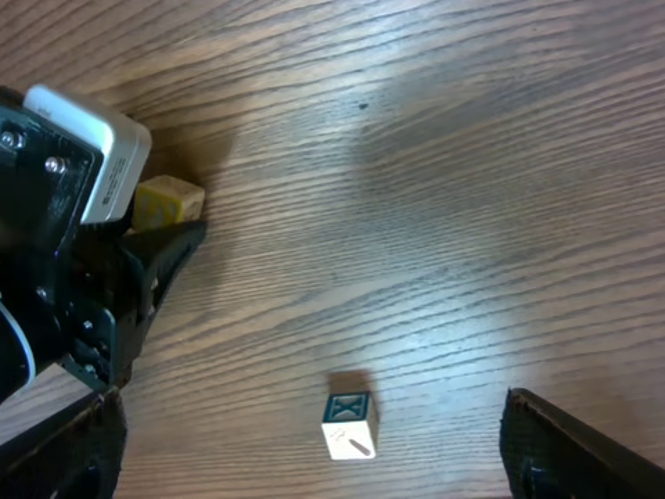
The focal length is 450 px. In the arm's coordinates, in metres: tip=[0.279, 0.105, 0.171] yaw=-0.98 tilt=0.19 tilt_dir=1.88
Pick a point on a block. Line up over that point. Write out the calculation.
Block: at (349, 424)
Spot straight below the gripper: (369, 196)
Error right in the picture ≈ -0.003 m
Error up in the picture ≈ -0.140 m
Picture right, in the arm's axes = (cos(yaw), sin(yaw)) = (cos(-0.98), sin(-0.98)) = (0.557, -0.830)
Picture up, in the arm's axes = (-sin(yaw), cos(yaw)) = (0.830, 0.557)
Move = error right * picture right + error up * picture up = -0.003 * (0.557, -0.830) + (-0.140) * (0.830, 0.557) = (-0.118, -0.075) m
Target = tip + move = (0.279, 0.105) + (-0.118, -0.075) = (0.161, 0.030) m
Distance to move = sqrt((-0.118)^2 + (-0.075)^2) = 0.140 m
Lined up already (within 0.02 m)? 0.140 >= 0.02, so no
